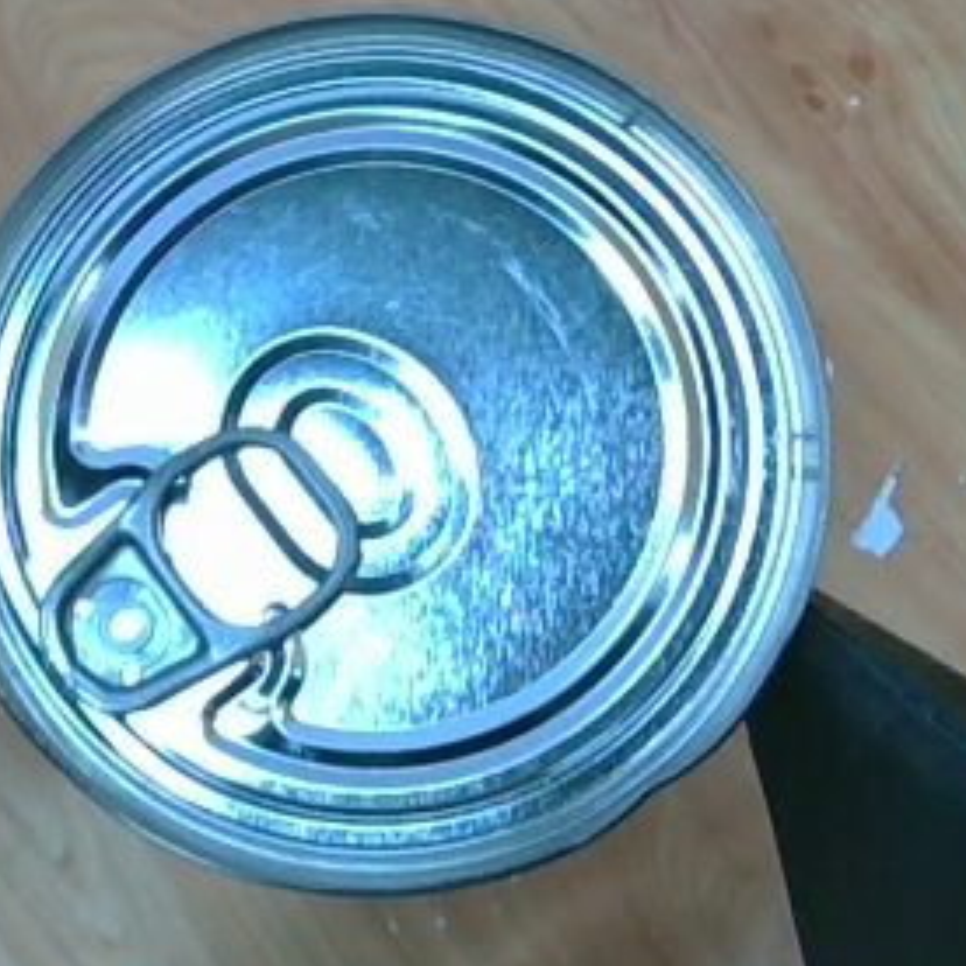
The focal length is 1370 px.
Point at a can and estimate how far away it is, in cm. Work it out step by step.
Pixel: (379, 425)
Opposite edges: (381, 15), (381, 890)
Apparent span = 890 − 15 = 875 px
Physical span ≈ 8.2 cm
Distance from the camera = focal length × physical span / apparent span = 1370 × 8.2 / 875 = 12.8 cm
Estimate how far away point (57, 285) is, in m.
0.131
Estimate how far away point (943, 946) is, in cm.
9.7
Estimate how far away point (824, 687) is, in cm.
12.3
